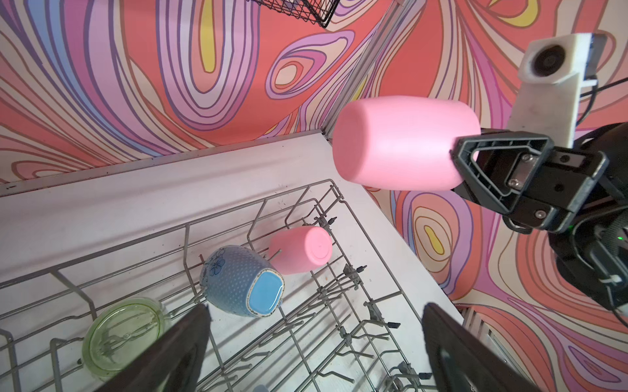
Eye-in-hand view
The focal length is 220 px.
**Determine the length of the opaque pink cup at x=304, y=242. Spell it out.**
ten centimetres

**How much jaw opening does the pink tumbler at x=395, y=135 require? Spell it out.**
nine centimetres

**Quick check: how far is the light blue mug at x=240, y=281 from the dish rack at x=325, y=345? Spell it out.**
twenty-six centimetres

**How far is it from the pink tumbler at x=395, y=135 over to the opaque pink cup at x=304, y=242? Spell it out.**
twenty-three centimetres

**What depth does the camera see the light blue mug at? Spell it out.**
twenty-five centimetres

